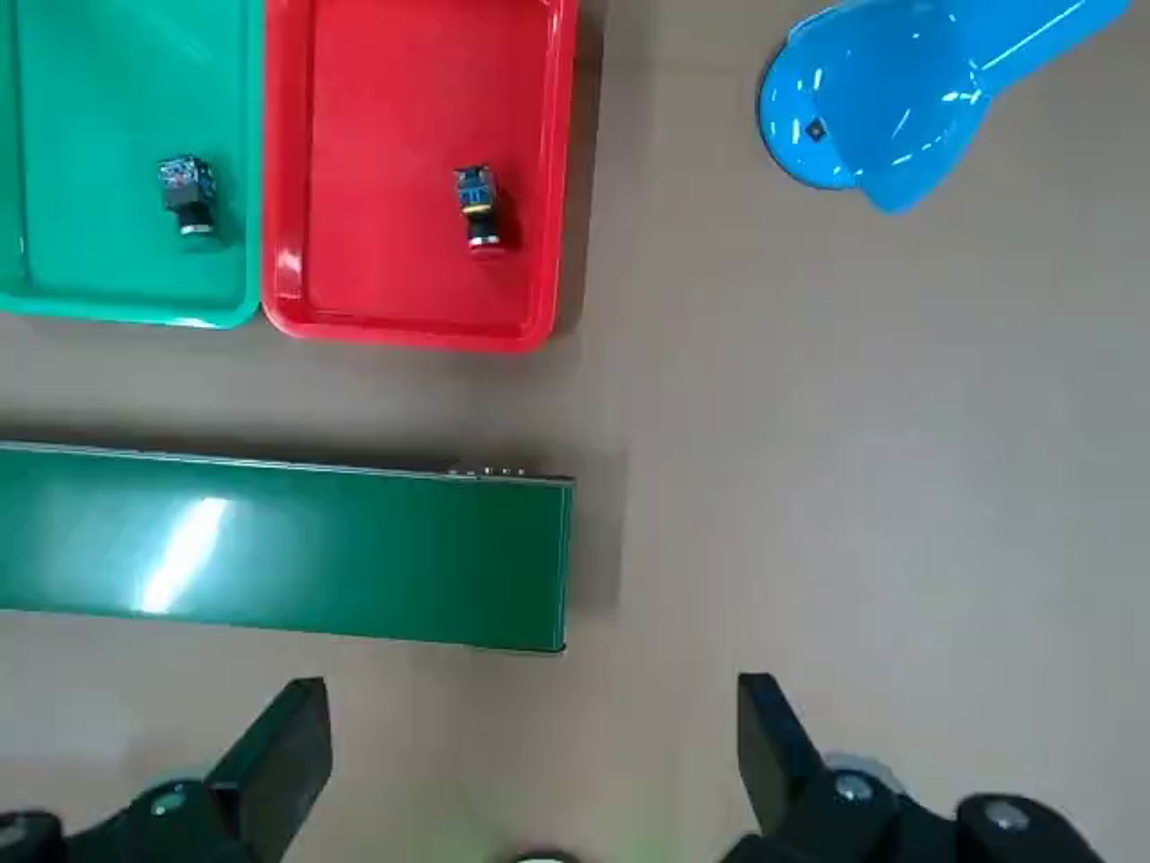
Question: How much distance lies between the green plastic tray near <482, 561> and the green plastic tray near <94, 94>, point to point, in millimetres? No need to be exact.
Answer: 549

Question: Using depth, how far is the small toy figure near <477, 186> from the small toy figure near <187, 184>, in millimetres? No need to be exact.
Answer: 257

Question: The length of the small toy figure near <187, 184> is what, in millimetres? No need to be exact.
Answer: 66

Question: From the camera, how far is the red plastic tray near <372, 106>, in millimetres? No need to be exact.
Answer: 619

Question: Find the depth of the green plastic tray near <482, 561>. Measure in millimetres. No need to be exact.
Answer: 605

